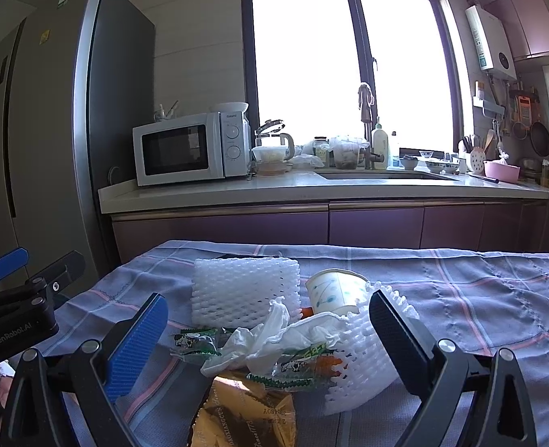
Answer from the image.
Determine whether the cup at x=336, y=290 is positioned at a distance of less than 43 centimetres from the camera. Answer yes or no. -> Yes.
